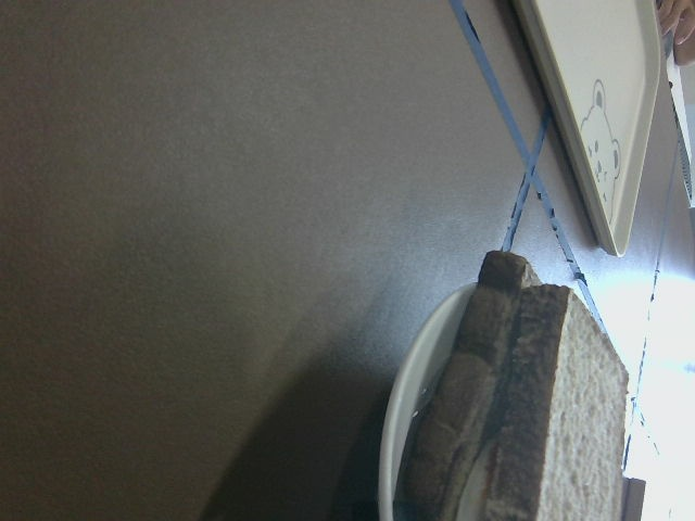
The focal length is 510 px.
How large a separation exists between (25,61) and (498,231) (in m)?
0.228

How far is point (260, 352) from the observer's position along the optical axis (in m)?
0.152

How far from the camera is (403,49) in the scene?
20.1 centimetres

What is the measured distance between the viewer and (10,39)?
0.329ft

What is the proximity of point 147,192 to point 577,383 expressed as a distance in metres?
0.152

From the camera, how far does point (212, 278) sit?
138 millimetres

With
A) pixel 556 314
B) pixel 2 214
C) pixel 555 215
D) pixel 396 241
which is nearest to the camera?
pixel 2 214

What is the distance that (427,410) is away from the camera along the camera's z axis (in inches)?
6.43

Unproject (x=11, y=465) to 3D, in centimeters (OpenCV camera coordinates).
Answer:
(-7.0, 4.2, 10.4)

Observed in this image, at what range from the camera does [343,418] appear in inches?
7.14

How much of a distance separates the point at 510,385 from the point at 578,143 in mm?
227

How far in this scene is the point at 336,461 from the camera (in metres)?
0.179

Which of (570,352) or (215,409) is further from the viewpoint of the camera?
(570,352)

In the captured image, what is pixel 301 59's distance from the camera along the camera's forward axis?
0.160 m

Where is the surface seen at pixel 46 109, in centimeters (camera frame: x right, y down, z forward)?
(-6.3, -3.2, 10.6)

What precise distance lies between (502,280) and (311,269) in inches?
2.77

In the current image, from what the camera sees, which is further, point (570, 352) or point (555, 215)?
point (555, 215)

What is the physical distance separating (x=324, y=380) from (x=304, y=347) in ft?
0.051

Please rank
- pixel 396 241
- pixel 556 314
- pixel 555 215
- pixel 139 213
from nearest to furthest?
1. pixel 139 213
2. pixel 556 314
3. pixel 396 241
4. pixel 555 215

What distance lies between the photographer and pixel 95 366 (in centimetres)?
11.6

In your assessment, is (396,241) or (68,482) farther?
(396,241)

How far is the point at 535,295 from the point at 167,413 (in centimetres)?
12.5

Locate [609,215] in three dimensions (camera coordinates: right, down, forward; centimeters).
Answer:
(22.5, -4.1, 43.3)
